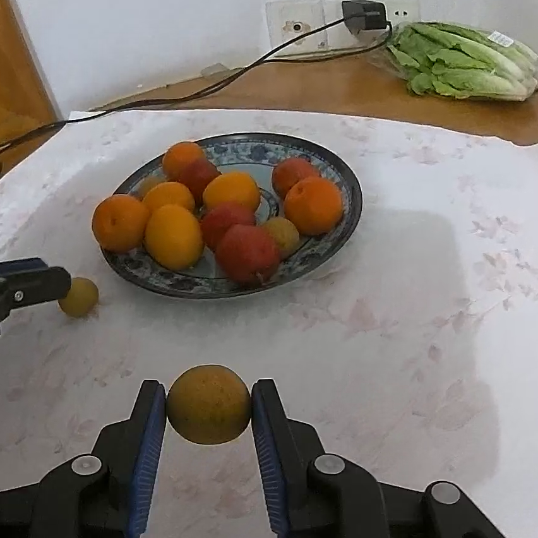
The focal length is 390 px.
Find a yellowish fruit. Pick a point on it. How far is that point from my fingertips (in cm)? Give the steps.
Where the fingertips would meet: pixel (214, 398), depth ≈ 12.9 cm
Yellowish fruit: pixel (81, 298), depth ≈ 22.4 cm
Ahead = object depth − fingertip depth = 22.4 − 12.9 = 9.5 cm
Right of the fingertips ≈ -7.9 cm
Down from the fingertips ≈ -3.2 cm
Distance = √(ahead² + right² + down²) = √(9.5² + (-7.9)² + (-3.2)²) = 12.8 cm
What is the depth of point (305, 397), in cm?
17.3
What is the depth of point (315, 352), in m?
0.19
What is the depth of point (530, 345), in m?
0.15
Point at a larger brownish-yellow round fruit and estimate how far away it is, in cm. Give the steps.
Position in the image: (208, 401)
Edges: (208, 365), (208, 444)
Size in the image = 444 − 365 = 79 px
Physical size ≈ 2.4 cm
Depth = focal length × physical size / size in the image = 390 × 2.4 / 79 = 11.8 cm
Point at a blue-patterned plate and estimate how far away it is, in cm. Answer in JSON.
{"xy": [253, 153], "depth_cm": 30.1}
